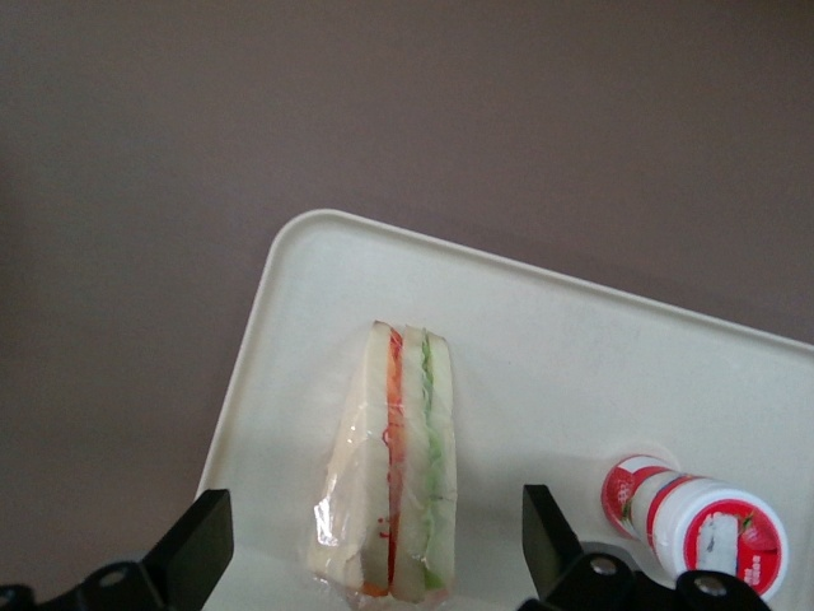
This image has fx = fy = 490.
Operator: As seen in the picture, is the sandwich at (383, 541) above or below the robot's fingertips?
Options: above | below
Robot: below
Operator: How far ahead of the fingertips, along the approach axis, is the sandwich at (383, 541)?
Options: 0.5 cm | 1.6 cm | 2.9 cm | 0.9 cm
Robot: 2.9 cm
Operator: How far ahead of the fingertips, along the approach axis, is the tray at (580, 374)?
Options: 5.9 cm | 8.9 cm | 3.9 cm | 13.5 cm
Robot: 13.5 cm
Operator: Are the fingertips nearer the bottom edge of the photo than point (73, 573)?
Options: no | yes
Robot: no
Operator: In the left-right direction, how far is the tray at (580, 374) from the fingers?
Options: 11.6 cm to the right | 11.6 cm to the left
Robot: 11.6 cm to the right
